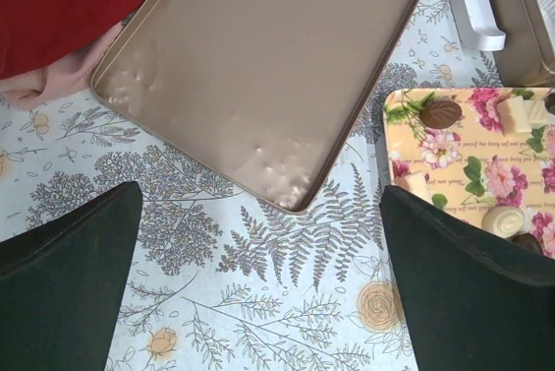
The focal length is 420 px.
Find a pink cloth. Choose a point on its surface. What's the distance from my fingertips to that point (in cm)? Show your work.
Where the fingertips would meet: at (263, 193), depth ~ 14.9 cm
Pink cloth: at (45, 85), depth ~ 32.7 cm
Forward = object depth - fingertip depth = 32.7 - 14.9 = 17.8 cm
Right of the fingertips ~ -17.2 cm
Down from the fingertips ~ -6.1 cm
Straight-line distance = sqrt(forward**2 + right**2 + down**2) = sqrt(17.8**2 + (-17.2)**2 + (-6.1)**2) = 25.5 cm
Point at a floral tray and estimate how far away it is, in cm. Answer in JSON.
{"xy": [554, 171], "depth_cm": 40.0}
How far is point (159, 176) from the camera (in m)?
0.335
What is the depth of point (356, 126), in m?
0.377
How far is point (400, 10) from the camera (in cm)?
41.2
